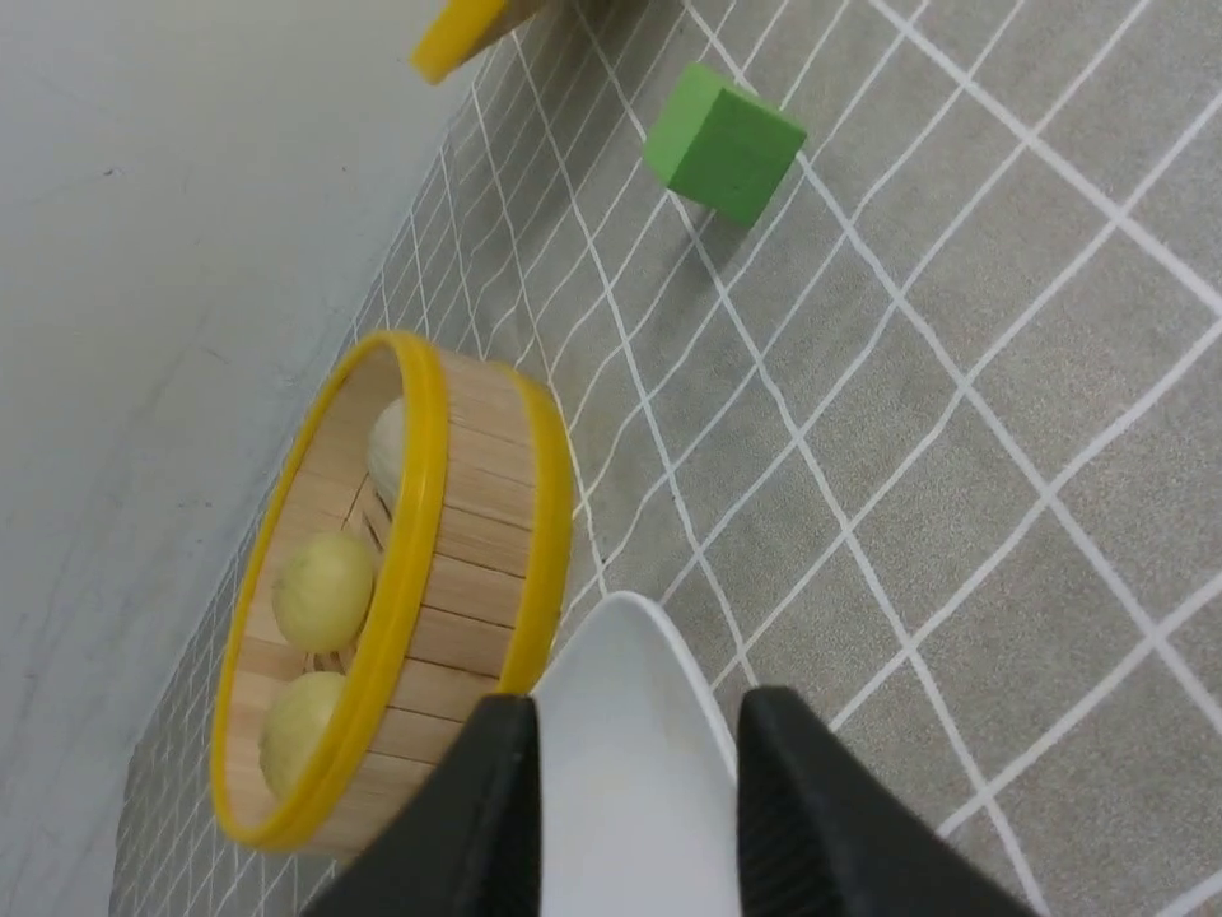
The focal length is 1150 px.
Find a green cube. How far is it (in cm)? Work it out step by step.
Pixel: (723, 142)
Edge pixels: (661, 112), (779, 182)
Size in the image = sqrt((779 - 661)^2 + (182 - 112)^2) = 137 px
Real size ≈ 4.7 cm
Distance = focal length * real size / size in the image = 1150 * 4.7 / 137 = 39.5 cm
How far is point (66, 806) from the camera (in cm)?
120.6
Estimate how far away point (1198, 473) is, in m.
0.220
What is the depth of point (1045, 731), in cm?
23.3
